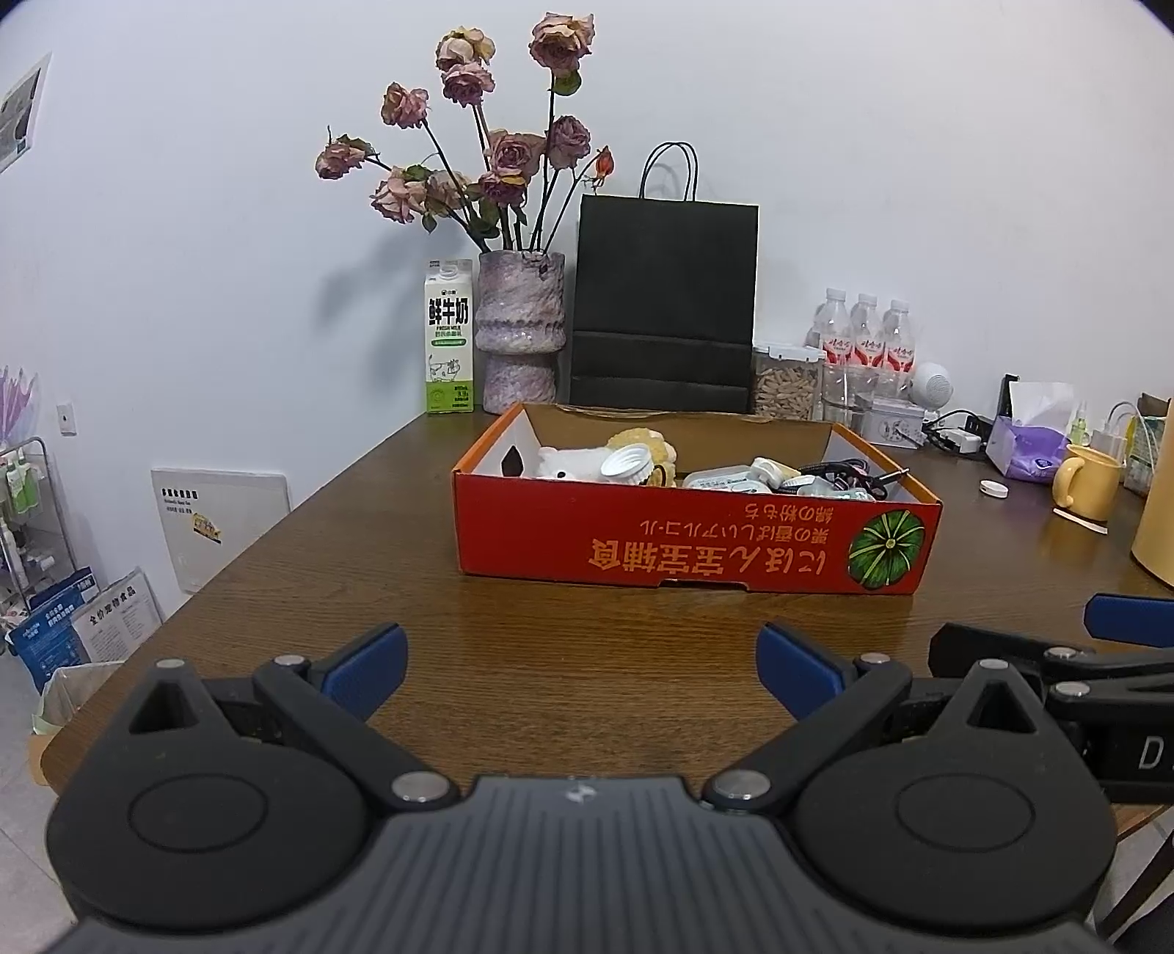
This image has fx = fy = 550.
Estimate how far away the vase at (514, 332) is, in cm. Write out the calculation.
Real size: about 12.9 cm
Edge pixels: (475, 332), (564, 332)
Apparent size = 564 - 475 = 89 px
Depth = focal length * real size / apparent size = 550 * 12.9 / 89 = 79.7 cm
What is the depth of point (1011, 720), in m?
0.068
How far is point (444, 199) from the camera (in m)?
0.703
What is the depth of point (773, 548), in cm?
33.0
